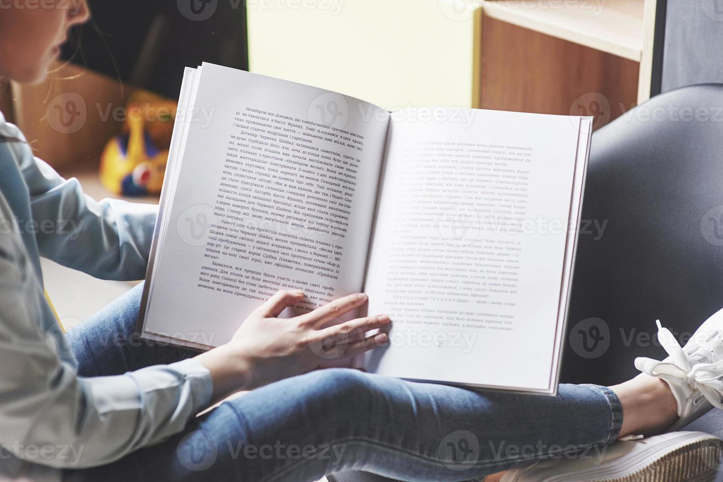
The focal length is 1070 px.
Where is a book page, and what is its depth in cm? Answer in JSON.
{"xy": [263, 204], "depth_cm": 94.1}
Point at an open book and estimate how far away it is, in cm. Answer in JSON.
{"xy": [369, 225], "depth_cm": 96.2}
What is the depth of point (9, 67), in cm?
82.0
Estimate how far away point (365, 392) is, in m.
0.850
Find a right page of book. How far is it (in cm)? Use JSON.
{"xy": [476, 245], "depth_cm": 92.1}
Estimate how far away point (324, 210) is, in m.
0.946
